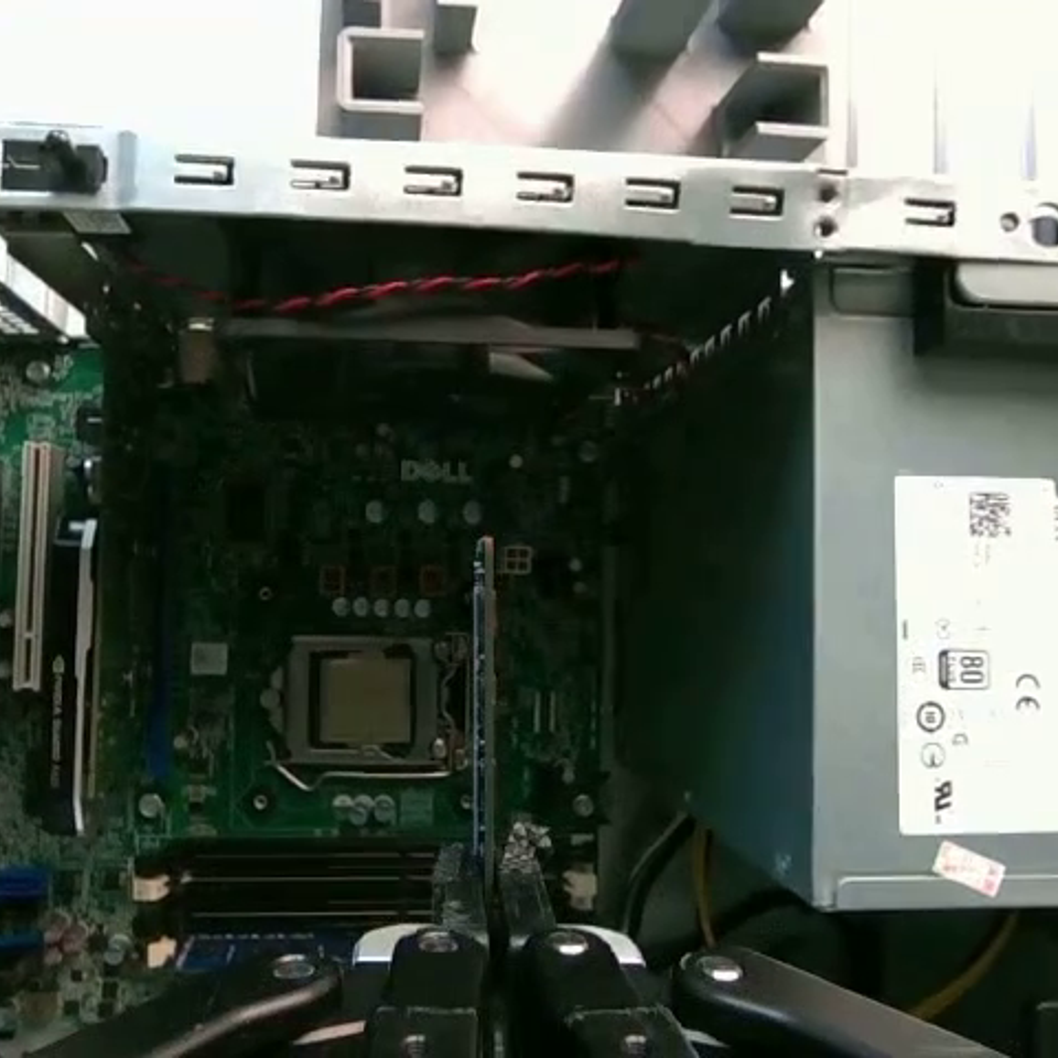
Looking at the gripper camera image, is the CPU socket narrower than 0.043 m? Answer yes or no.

No

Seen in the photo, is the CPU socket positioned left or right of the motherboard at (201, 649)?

Right

